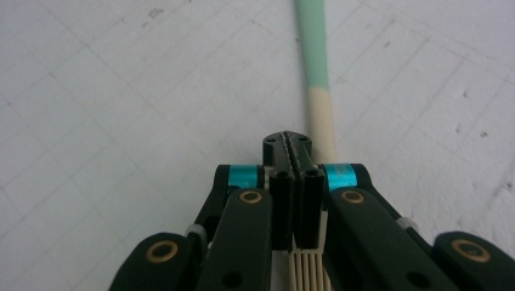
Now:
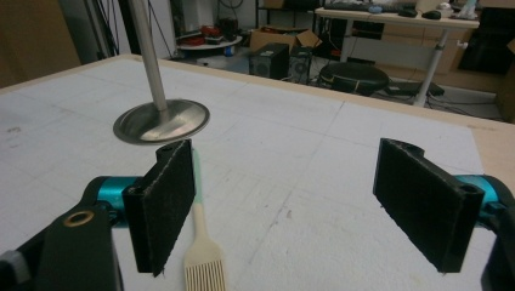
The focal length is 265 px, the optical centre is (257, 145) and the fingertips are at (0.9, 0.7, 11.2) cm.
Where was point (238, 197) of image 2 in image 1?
[415, 93]
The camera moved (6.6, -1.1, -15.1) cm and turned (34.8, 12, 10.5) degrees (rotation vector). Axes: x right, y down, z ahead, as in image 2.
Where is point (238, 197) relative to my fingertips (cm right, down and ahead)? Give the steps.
Match in image 1: (415, 93)
Lens distortion: small
Without the rotation = (415, 93) rotated by (-34.8, -12, -10.5) degrees = (354, 235)
Disparity in x = 354 - 238 = 116 px
Pixels from centre = 354 - 257 = 97 px
Depth = (focal length * move right - pixels from centre * move ahead) / disparity = (265 * 6.6 - 97 * (-15.1)) / 116 = (1749 - (-1464.7)) / 116 = 3213.7 / 116 = 27.7 cm
Right of the camera = (x - centre x) * depth / focal length = (238 - 257) * 27.7 / 265 = -2.0 cm
Down from the camera = (y - centre y) * depth / focal length = (197 - 145) * 27.7 / 265 = 5.4 cm
Offset = (right, down, depth) - fingertips = (-2.0, 5.4, 27.7) - (0.9, 0.7, 11.2) = (-2.9, 4.7, 16.5) cm
Between the fingers? no
